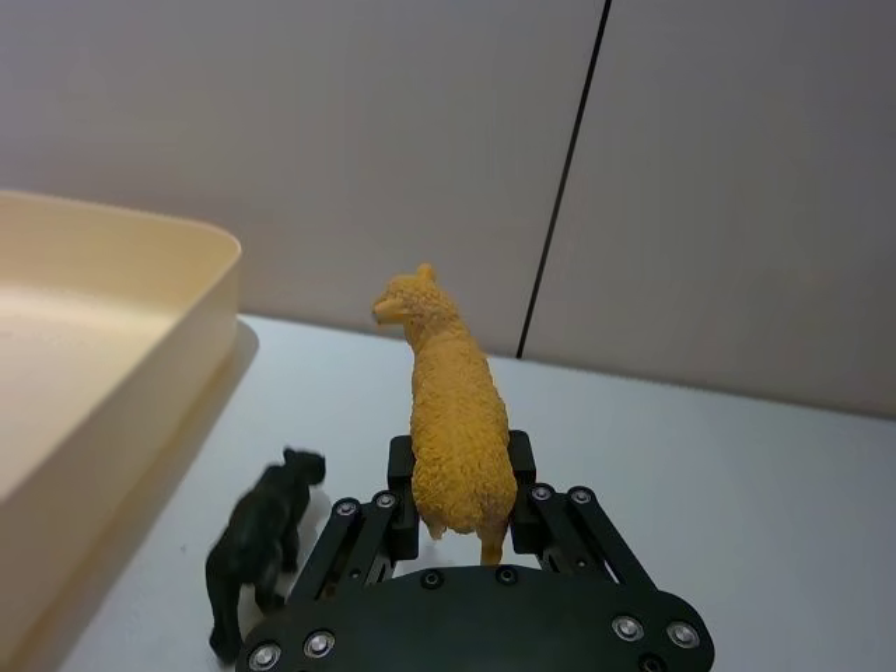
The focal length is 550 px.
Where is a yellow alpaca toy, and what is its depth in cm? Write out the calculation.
Pixel: (451, 401)
Endpoints: (410, 425), (504, 404)
Size in pixels = sqrt((504 - 410)^2 + (425 - 404)^2) = 96 px
True size ≈ 2.9 cm
Depth = focal length * true size / size in pixels = 550 * 2.9 / 96 = 16.6 cm
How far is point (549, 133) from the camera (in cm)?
36.0
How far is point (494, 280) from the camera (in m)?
0.420
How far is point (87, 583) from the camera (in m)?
0.229
